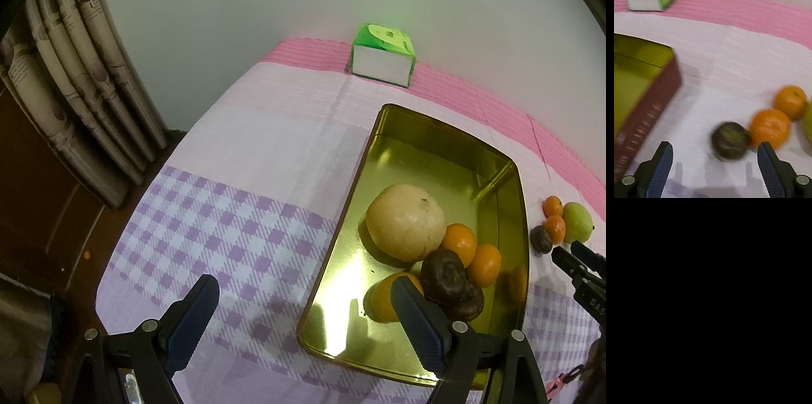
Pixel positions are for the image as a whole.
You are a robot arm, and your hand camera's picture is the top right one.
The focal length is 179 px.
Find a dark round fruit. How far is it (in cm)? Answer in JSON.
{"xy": [730, 140], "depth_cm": 15.3}
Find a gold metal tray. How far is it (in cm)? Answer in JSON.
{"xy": [629, 88], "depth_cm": 21.6}
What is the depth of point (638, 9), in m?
0.330
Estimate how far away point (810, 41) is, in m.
0.258
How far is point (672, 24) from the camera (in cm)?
29.3
